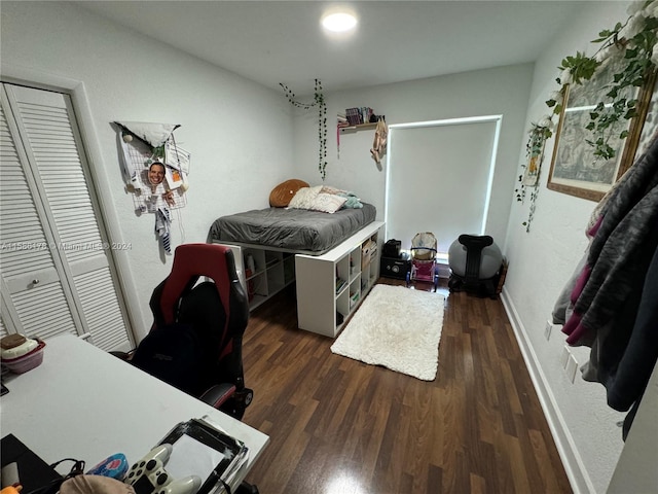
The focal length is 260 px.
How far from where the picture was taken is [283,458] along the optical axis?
53.4 inches

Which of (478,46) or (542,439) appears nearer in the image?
(542,439)

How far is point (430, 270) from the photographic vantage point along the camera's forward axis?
3.31 metres

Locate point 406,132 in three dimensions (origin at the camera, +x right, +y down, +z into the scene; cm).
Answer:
(101, -149, 335)

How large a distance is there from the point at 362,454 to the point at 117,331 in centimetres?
199

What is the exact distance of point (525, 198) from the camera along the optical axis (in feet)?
8.39

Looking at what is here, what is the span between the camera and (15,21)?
4.51 ft

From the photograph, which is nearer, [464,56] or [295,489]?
[295,489]

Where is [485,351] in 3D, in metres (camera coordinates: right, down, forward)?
(1.30, 0.87, 2.14)

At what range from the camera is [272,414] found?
1604 millimetres

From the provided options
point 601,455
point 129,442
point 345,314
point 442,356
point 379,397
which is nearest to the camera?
point 129,442

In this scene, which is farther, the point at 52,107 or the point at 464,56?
the point at 464,56

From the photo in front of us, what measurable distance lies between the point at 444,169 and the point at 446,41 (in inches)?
56.7

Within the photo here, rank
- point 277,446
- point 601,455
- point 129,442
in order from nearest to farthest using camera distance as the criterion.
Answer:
point 129,442 < point 601,455 < point 277,446

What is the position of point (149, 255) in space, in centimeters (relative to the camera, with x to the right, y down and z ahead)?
(-150, 7, 215)

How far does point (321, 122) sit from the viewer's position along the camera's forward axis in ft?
11.9

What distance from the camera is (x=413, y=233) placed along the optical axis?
3656 mm

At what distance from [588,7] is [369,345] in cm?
269

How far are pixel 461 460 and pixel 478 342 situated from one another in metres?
1.15

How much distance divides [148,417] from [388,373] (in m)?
1.58

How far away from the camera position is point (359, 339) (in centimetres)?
229

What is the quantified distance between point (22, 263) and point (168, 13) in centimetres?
182

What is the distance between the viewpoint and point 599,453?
1092 mm
